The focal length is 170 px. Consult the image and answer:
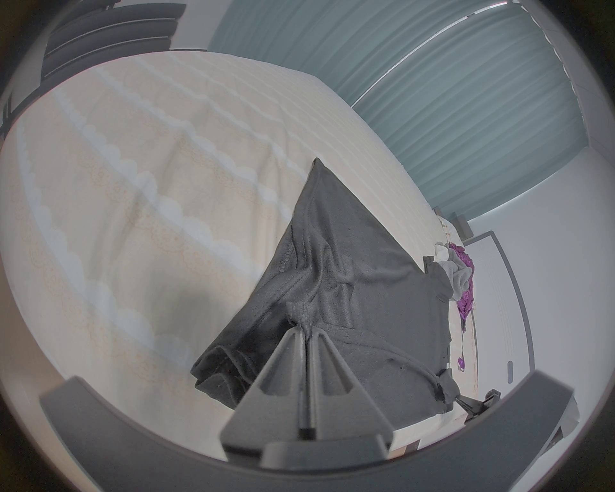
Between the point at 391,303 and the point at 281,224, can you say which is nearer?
the point at 281,224

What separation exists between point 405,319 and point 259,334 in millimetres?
235

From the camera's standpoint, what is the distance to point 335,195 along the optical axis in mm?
237

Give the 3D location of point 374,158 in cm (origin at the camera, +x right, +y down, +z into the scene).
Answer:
(24.6, -31.9, 53.8)

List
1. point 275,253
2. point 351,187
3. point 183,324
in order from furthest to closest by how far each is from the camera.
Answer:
point 351,187 > point 275,253 > point 183,324

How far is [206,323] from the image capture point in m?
0.093

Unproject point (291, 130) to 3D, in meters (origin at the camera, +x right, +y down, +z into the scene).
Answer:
(-0.026, -0.204, 0.257)

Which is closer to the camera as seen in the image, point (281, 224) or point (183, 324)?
point (183, 324)

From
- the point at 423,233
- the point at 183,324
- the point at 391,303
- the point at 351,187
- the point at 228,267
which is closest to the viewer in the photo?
the point at 183,324

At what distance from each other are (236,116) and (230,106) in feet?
0.089

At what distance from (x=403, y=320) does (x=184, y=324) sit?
276 mm

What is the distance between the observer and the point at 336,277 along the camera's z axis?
16.8cm

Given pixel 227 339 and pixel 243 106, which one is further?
pixel 243 106

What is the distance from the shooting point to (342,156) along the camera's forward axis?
0.339 metres

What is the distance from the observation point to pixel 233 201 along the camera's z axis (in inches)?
5.52

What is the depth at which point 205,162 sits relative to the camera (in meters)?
0.134

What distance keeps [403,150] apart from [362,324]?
1649 millimetres

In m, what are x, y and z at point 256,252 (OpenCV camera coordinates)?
(-0.042, 0.005, 0.137)

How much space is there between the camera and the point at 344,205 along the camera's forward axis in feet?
0.796

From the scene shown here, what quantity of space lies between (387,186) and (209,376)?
1.884 feet

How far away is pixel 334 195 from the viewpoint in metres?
0.236

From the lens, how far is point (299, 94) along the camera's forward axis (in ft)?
1.328

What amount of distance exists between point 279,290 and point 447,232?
1588 millimetres
